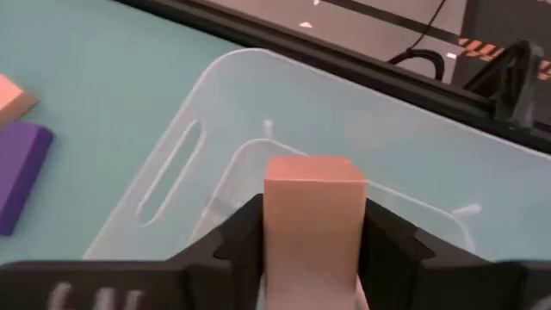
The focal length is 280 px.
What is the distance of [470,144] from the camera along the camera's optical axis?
20.5 cm

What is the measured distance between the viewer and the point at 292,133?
209 millimetres

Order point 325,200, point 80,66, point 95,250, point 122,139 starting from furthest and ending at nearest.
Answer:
point 80,66
point 122,139
point 95,250
point 325,200

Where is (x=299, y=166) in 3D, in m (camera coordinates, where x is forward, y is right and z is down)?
(0.093, 0.008, 0.003)

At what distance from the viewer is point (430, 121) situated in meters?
0.213

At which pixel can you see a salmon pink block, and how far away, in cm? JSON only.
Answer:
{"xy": [314, 194], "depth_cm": 8.0}

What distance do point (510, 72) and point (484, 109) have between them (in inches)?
1.48

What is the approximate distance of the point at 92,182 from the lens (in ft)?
0.628

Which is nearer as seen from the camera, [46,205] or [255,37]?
[46,205]

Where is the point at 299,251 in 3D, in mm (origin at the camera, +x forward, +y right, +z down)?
(84, 7, 29)

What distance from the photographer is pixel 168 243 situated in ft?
0.585

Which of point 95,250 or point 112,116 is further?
point 112,116

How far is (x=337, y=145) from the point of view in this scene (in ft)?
0.673

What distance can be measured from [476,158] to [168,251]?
225 millimetres

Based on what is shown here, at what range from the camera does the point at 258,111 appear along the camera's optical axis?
0.705 ft

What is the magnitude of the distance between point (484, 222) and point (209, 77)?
19.8 centimetres

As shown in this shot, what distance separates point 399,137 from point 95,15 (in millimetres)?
279

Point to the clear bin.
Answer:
[186,147]

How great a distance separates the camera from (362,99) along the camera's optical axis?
0.220m
